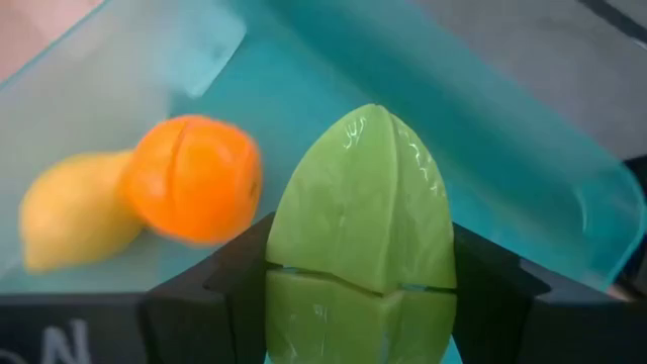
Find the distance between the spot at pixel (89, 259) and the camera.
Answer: 5.4 in
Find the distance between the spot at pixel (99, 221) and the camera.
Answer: 5.1 in
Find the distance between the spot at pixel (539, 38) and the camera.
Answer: 8.1 in
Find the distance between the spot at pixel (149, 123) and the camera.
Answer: 7.2 in
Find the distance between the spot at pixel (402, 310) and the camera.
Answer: 3.0 in
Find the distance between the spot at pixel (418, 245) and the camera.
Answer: 3.1 in
